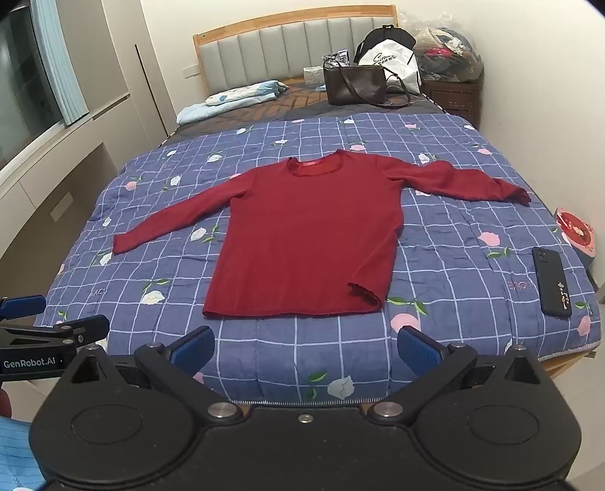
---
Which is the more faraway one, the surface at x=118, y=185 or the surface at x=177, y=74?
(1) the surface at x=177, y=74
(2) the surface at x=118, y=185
1
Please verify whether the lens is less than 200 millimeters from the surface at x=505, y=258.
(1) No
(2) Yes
1
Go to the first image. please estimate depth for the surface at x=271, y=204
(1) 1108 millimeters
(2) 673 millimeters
2
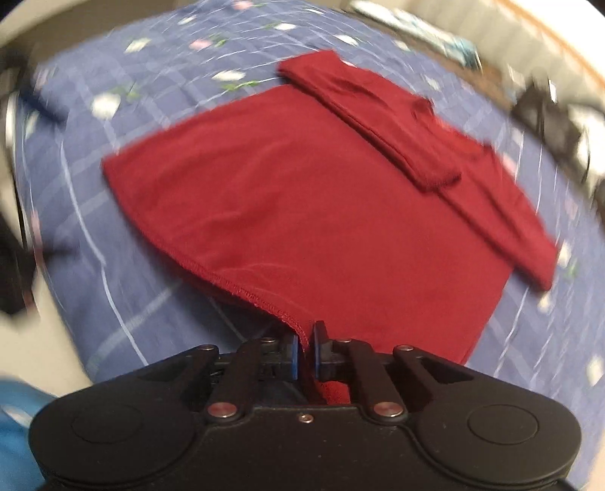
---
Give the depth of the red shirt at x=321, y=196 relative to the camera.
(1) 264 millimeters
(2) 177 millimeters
1
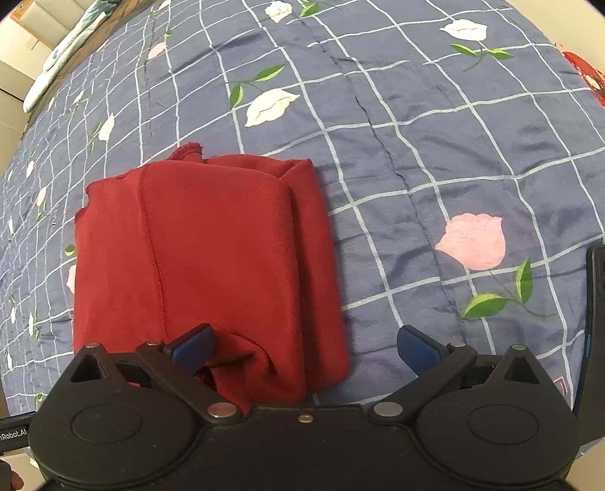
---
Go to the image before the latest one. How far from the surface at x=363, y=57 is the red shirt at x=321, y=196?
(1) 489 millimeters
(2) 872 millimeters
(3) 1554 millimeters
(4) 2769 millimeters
1
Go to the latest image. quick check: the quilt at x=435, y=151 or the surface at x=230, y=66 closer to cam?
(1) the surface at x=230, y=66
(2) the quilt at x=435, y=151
2
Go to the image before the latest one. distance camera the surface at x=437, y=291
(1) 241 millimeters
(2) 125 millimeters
1
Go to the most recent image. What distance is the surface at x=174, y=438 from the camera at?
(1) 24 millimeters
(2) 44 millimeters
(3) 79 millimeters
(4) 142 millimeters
2
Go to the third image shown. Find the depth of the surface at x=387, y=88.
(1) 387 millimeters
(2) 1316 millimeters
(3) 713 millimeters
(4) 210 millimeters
4
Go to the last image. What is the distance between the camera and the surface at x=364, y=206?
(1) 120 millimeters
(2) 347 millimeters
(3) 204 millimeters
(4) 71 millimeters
3
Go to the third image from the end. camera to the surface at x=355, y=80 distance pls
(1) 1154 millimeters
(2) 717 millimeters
1
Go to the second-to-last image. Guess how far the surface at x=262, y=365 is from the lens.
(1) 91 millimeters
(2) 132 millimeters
1
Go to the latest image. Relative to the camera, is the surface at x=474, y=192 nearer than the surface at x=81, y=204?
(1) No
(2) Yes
2
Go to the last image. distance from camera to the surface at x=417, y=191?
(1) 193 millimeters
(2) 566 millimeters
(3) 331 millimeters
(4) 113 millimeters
1
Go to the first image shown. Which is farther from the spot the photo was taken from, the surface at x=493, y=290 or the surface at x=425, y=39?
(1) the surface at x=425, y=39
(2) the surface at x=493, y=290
1
